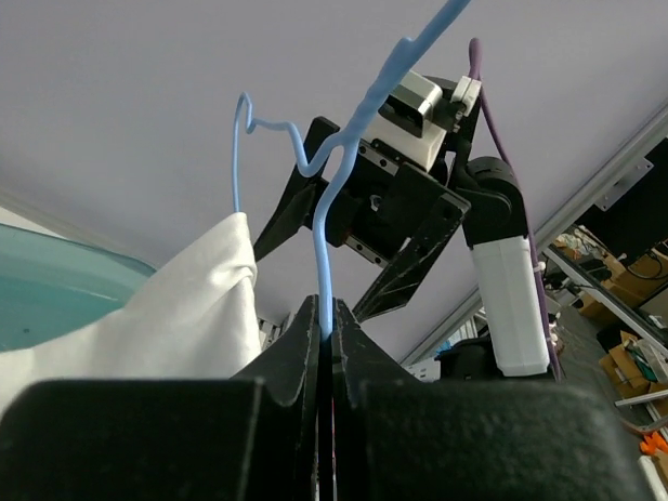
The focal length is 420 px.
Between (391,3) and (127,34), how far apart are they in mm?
413

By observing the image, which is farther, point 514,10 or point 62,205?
point 62,205

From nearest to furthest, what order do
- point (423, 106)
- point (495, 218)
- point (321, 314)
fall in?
point (321, 314) < point (423, 106) < point (495, 218)

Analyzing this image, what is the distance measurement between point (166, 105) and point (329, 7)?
31.6 cm

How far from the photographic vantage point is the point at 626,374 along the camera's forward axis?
12.943 feet

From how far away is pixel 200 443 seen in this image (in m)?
0.031

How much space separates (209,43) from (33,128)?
0.381m

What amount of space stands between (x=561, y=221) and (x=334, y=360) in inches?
32.40

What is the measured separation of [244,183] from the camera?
0.786m

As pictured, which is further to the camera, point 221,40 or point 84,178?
point 84,178

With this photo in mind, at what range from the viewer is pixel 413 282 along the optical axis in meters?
0.328

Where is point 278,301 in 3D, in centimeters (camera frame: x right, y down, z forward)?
(-12.1, 11.2, 93.1)

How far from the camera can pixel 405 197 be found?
1.048 ft

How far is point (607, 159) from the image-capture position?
2.413 ft

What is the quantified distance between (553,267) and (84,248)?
1021 millimetres

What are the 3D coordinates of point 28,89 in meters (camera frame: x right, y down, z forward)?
(-0.526, -0.278, 0.719)

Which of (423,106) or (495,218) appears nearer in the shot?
(423,106)

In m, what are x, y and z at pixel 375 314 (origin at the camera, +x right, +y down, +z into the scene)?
(0.031, 0.049, 0.322)

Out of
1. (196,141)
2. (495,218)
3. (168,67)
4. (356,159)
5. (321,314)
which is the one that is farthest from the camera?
(196,141)

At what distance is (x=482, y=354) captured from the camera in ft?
1.662

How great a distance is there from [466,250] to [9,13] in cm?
88.2

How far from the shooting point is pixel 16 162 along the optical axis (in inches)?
31.61

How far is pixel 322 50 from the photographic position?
0.655 m
